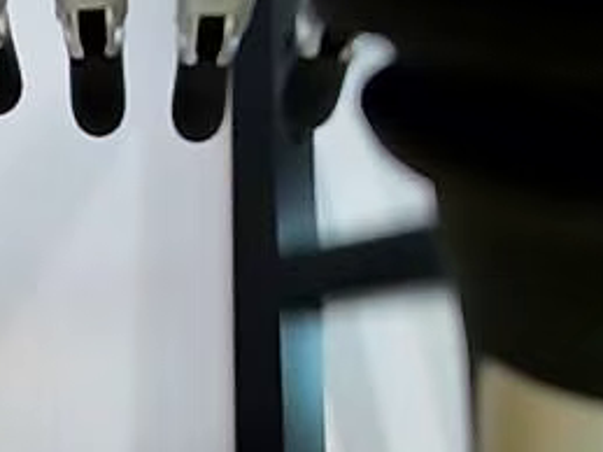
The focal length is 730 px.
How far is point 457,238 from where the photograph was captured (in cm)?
7.2

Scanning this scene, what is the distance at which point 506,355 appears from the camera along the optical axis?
8.0 centimetres

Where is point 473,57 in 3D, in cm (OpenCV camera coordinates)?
(1.3, -1.2, 5.7)

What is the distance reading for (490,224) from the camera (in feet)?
0.21

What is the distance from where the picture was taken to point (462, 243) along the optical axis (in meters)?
0.07

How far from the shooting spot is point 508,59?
0.06 meters

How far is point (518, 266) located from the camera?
68mm

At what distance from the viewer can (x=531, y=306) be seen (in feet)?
0.24

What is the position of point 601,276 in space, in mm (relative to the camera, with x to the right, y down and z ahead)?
(24, 4, 62)

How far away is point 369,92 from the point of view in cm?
6.9

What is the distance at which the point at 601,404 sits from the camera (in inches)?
3.09

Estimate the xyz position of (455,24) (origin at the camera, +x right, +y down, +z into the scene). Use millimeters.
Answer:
(11, -15, 56)
